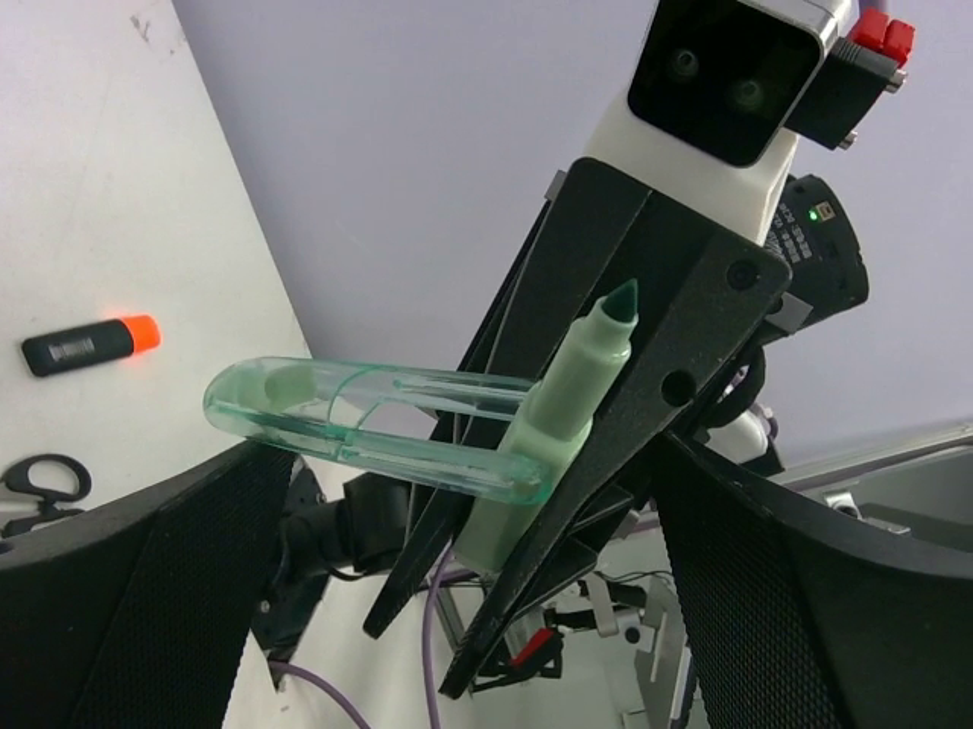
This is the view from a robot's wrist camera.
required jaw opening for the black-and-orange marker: 27 mm
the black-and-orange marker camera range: 377 mm
